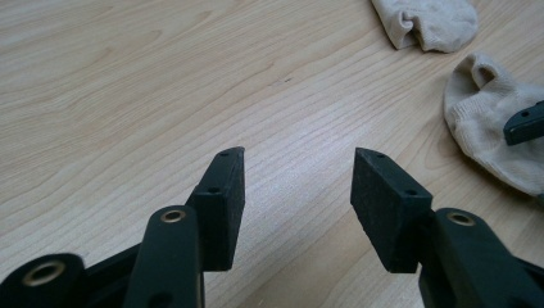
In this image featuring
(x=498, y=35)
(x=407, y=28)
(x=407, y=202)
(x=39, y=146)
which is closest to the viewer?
(x=407, y=202)

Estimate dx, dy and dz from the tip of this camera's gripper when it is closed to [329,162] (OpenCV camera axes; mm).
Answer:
(24, -3, 52)

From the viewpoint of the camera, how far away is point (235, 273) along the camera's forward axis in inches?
5.12

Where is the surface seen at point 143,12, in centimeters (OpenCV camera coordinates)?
(-11.8, -13.0, 25.3)

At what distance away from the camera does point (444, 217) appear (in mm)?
66

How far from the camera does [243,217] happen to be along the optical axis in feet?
0.478

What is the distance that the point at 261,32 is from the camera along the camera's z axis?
0.238 metres

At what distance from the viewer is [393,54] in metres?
0.225

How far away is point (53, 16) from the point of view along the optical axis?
246mm

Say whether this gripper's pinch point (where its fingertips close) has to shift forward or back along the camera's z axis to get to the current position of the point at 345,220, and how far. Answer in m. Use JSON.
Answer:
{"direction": "forward", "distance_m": 0.032}

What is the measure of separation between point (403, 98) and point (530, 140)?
7.4cm

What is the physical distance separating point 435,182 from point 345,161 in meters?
0.052

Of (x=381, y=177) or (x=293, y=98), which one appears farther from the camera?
(x=293, y=98)

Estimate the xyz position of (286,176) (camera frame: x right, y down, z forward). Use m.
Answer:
(0.008, 0.013, 0.160)

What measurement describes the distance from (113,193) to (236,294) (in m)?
0.087

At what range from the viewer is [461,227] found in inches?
2.48

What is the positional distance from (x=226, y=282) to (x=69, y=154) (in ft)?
0.401

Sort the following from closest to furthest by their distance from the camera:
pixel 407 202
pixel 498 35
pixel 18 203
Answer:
1. pixel 407 202
2. pixel 18 203
3. pixel 498 35

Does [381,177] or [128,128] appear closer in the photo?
[381,177]

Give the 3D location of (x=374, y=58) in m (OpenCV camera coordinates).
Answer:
(0.081, -0.077, 0.222)

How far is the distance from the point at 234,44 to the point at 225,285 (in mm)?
181

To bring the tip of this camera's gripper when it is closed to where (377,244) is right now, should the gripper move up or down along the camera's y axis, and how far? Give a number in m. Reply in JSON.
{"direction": "down", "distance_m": 0.020}

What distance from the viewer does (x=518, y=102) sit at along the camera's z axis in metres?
0.165

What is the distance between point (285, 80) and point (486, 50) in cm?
17.5

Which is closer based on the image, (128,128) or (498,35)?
(128,128)

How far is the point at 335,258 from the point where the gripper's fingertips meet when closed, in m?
0.053

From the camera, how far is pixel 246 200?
0.495 ft
